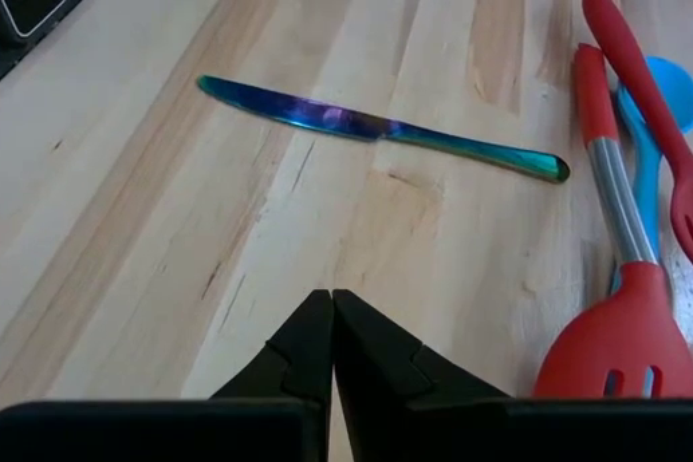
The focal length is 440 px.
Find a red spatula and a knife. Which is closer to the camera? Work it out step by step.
Red spatula: pixel (618, 355), depth ≈ 17.6 cm
Knife: pixel (318, 115), depth ≈ 24.5 cm
Depths: 17.6 < 24.5
Answer: red spatula
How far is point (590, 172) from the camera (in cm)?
28.2
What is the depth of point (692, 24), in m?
0.416
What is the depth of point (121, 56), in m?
0.232
